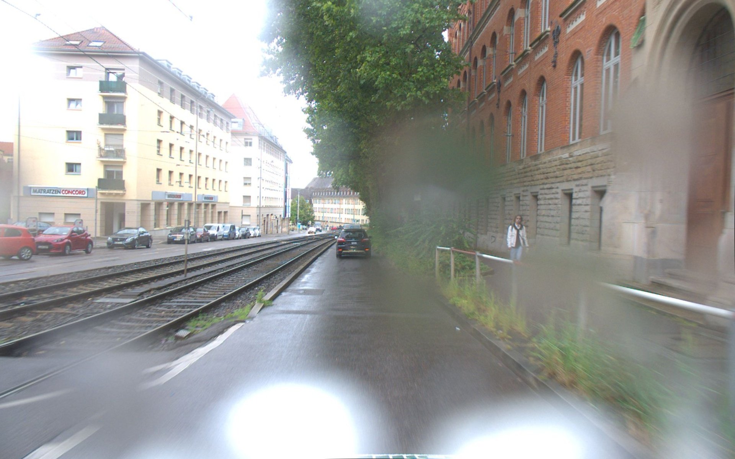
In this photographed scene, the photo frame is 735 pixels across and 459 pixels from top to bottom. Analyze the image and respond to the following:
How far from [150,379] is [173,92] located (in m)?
64.5

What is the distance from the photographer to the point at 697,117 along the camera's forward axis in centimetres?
1172

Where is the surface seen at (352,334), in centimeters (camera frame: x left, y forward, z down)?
(31, 903, 151)

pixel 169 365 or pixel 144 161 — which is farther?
pixel 144 161

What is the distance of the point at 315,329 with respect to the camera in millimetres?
9362

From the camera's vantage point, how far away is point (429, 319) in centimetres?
1061

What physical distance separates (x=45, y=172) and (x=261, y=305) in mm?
51848

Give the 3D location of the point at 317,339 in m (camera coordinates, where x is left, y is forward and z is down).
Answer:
(0.79, 8.69, 1.53)

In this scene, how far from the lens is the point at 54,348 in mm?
8599

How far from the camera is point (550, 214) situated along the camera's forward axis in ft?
72.4

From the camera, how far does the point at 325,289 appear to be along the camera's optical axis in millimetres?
15781

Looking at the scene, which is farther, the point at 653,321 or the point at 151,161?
the point at 151,161

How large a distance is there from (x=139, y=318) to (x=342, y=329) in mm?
4394

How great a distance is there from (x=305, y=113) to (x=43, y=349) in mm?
37761

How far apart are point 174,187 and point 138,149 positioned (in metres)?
11.5

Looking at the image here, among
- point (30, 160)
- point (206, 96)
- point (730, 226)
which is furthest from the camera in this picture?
point (206, 96)

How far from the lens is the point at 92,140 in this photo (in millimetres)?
55483

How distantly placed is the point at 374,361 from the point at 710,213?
24.3 ft

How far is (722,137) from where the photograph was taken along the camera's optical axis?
10896 mm

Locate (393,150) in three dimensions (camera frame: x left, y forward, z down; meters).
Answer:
(-1.09, 33.33, -3.85)

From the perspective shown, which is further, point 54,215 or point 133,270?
point 54,215

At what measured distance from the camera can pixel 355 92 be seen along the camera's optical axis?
25.6 metres

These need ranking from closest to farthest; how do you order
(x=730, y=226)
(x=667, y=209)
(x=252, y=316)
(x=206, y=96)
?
1. (x=730, y=226)
2. (x=252, y=316)
3. (x=667, y=209)
4. (x=206, y=96)
